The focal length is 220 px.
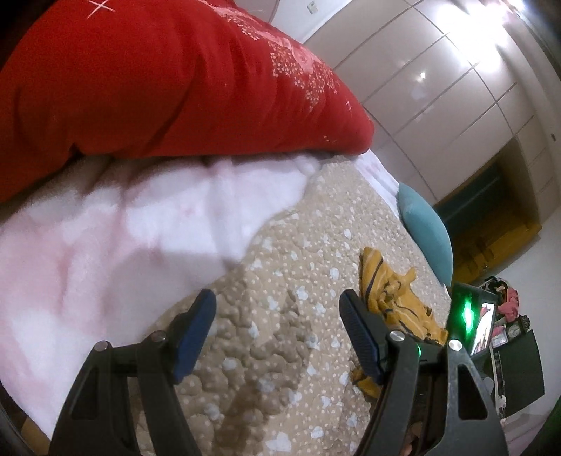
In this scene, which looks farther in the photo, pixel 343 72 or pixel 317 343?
pixel 343 72

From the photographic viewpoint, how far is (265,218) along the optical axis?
0.733 ft

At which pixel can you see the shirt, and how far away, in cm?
(389, 298), 27.9 cm

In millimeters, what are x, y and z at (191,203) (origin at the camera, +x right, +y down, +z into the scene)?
(-74, -27, 173)

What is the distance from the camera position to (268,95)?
0.178 metres

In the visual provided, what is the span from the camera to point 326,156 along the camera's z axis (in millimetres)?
470

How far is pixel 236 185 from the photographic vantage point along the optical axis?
22.3cm

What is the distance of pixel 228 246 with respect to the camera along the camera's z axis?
0.572 ft

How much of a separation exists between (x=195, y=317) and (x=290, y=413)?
0.104 m

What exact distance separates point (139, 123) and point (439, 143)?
7.804ft

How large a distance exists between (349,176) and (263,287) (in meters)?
0.416

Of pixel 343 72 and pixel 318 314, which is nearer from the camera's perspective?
pixel 318 314

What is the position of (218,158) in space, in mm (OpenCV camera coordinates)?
(-63, -83, 217)

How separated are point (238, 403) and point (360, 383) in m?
0.141

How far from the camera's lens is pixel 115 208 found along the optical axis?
125 millimetres

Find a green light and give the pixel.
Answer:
(466,312)

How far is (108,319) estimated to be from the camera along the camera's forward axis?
86 mm

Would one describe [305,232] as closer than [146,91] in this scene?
No

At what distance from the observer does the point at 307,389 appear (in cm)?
13.6

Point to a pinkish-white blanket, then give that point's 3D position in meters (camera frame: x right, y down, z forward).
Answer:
(105,238), at (-0.114, 0.002, 0.110)

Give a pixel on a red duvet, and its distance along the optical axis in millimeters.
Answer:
(157, 77), 88 millimeters
